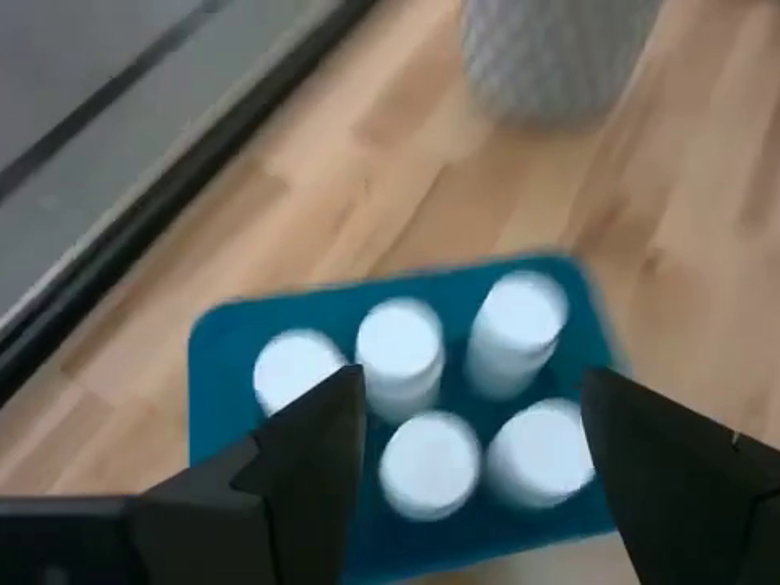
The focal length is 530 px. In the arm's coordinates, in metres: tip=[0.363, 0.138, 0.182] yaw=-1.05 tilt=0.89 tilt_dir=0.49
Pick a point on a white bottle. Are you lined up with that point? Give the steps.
White bottle: pixel (433, 452)
Going straight down, the gripper lands at: (449, 490)
Offset right in the picture: about -0.006 m
Offset up in the picture: about 0.014 m
Picture right, in the arm's axes = (cos(yaw), sin(yaw)) = (cos(-1.05), sin(-1.05)) = (0.498, -0.867)
Picture up, in the arm's axes = (-sin(yaw), cos(yaw)) = (0.867, 0.498)
Move = offset right * picture right + offset up * picture up = -0.006 * (0.498, -0.867) + 0.014 * (0.867, 0.498) = (0.009, 0.012) m
New position = tip + move = (0.363, 0.138) + (0.009, 0.012) = (0.372, 0.150) m
Length of the move = sqrt(0.009^2 + 0.012^2) = 0.015 m
Lined up (within 0.02 m)? 0.015 < 0.02, so yes
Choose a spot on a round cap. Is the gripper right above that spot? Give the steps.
Round cap: pixel (299, 358)
Going straight down, the gripper lands at: (449, 490)
Offset right in the picture: about -0.062 m
Offset up in the picture: about 0.052 m
Picture right, in the arm's axes = (cos(yaw), sin(yaw)) = (cos(-1.05), sin(-1.05)) = (0.498, -0.867)
Picture up, in the arm's axes = (-sin(yaw), cos(yaw)) = (0.867, 0.498)
Move = offset right * picture right + offset up * picture up = -0.062 * (0.498, -0.867) + 0.052 * (0.867, 0.498) = (0.014, 0.080) m
New position = tip + move = (0.363, 0.138) + (0.014, 0.080) = (0.377, 0.218) m
Length of the move = sqrt(0.014^2 + 0.080^2) = 0.081 m
Lined up (within 0.02 m)? 0.081 >= 0.02, so no
